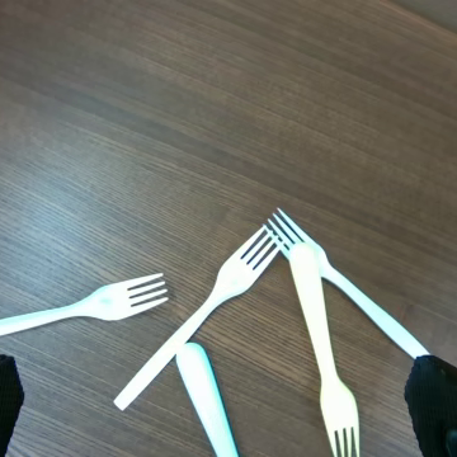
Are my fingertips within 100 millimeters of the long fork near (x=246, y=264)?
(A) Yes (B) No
B

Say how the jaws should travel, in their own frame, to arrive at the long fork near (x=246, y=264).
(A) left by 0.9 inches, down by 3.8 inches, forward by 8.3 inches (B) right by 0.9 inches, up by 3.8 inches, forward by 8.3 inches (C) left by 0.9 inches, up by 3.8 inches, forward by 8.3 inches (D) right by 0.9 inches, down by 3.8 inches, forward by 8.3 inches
D

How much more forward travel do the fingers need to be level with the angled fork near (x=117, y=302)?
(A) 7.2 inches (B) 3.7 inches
A

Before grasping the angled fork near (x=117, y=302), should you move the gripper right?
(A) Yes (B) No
B

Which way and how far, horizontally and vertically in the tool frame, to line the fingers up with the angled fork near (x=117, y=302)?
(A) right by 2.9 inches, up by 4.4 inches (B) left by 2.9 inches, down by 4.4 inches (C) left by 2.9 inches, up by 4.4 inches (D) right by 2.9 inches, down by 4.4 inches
B

